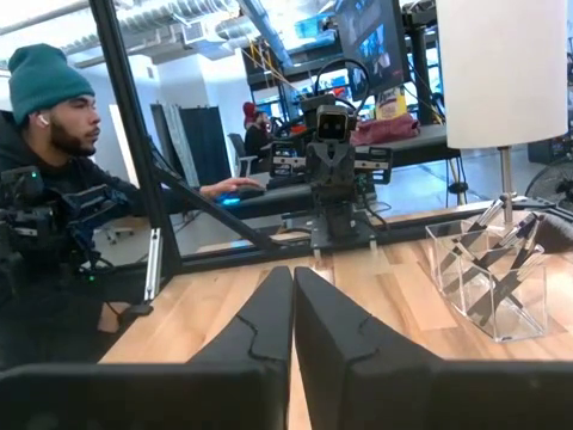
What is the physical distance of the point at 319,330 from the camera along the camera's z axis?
0.256 feet

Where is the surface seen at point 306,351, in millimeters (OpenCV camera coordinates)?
(4, 31, 88)

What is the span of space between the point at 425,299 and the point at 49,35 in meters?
5.16

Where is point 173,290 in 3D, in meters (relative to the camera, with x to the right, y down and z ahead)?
(-0.218, 0.146, 0.731)

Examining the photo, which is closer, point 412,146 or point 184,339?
point 184,339

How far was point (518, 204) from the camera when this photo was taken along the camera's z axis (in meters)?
0.77

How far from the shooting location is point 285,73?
4.99m

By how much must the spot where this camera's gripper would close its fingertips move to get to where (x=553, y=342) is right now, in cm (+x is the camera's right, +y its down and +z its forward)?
(26.3, 10.8, 29.5)

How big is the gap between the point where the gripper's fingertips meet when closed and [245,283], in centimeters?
60.3

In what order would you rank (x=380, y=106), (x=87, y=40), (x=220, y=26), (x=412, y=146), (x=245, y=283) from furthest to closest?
(x=220, y=26)
(x=87, y=40)
(x=380, y=106)
(x=412, y=146)
(x=245, y=283)

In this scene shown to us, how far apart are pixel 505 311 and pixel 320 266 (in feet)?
1.05

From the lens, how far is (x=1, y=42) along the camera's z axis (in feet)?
13.54

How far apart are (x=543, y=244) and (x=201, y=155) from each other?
5.40m

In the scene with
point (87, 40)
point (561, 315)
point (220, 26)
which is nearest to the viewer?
point (561, 315)

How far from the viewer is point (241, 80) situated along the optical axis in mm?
5053

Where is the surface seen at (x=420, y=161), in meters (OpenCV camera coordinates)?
(0.349, -0.139, 1.046)

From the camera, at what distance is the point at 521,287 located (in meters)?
0.43

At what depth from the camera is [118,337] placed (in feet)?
1.90

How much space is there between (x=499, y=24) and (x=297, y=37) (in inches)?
189.21

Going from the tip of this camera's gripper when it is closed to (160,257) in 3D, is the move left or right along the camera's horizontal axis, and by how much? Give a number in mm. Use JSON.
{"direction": "left", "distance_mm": 255}

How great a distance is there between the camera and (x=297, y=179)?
120.3 centimetres

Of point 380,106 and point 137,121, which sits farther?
point 380,106

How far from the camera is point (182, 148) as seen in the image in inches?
212.35

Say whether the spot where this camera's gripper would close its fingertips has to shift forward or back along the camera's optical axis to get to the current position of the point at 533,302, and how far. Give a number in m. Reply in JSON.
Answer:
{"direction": "forward", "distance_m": 0.324}

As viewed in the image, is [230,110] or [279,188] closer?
[279,188]

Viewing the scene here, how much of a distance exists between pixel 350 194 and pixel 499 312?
35.9 cm

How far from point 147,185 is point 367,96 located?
76.7cm
